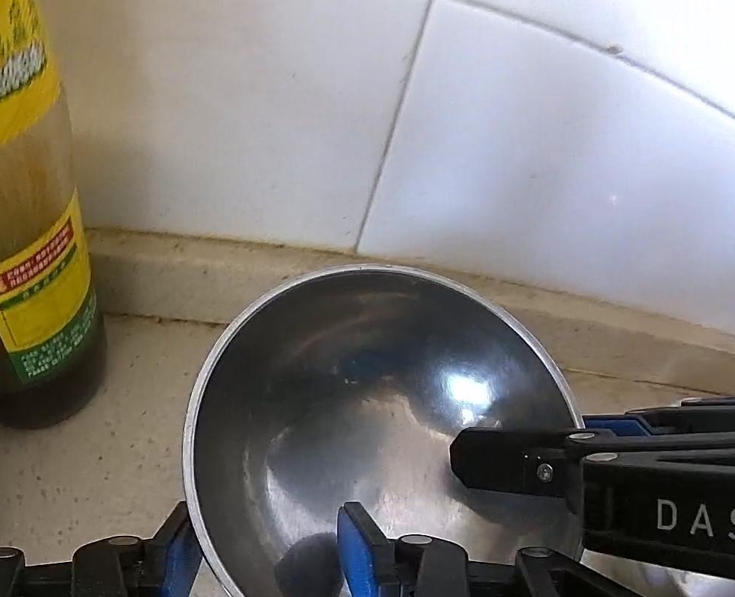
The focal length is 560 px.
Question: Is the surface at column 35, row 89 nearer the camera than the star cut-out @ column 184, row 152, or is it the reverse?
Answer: No star cut-out in view

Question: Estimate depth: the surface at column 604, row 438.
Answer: 125 millimetres

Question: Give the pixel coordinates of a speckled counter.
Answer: column 99, row 448

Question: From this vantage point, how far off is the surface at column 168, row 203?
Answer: 214 millimetres

